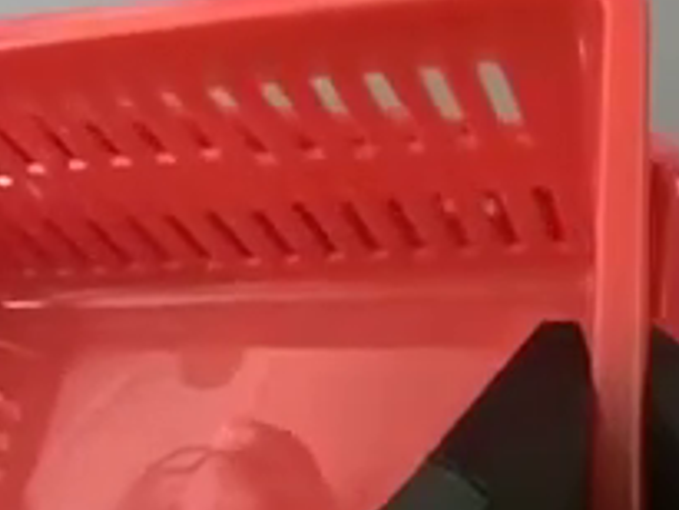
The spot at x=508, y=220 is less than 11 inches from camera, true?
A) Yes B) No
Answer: A
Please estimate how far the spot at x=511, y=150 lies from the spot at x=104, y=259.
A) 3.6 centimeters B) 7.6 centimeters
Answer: B
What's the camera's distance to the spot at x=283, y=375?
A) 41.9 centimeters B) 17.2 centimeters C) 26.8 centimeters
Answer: B
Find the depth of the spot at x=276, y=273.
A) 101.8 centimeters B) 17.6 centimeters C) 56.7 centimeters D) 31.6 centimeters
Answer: B
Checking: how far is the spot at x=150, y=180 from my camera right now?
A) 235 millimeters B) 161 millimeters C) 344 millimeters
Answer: B
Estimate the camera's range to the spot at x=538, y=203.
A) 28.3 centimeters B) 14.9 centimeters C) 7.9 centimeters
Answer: B
